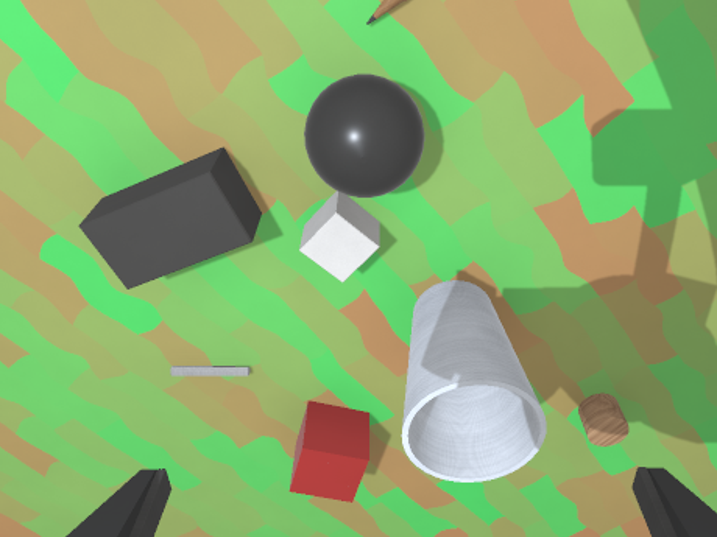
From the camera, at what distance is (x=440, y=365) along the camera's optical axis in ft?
0.990

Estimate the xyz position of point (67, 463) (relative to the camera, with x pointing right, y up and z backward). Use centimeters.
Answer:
(-21.5, -14.5, -46.6)

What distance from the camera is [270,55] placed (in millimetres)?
311

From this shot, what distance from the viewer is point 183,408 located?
1.426ft

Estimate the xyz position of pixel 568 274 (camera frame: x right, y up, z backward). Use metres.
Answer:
(0.126, -0.004, -0.371)

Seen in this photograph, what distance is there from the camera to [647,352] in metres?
0.401

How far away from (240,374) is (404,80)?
0.213 meters

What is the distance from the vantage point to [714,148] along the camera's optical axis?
1.078 ft

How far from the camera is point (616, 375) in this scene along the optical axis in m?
0.411

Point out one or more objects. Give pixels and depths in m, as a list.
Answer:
- box [173, 220]: 0.320 m
- block [340, 235]: 0.327 m
- cup [466, 416]: 0.349 m
- cube [331, 452]: 0.394 m
- cylinder [603, 419]: 0.401 m
- ball [363, 136]: 0.274 m

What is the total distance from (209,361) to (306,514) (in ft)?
0.548

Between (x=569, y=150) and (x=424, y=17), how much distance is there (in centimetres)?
10.2

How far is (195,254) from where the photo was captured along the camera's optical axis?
1.082ft

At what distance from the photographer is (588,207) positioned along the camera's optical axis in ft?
1.143
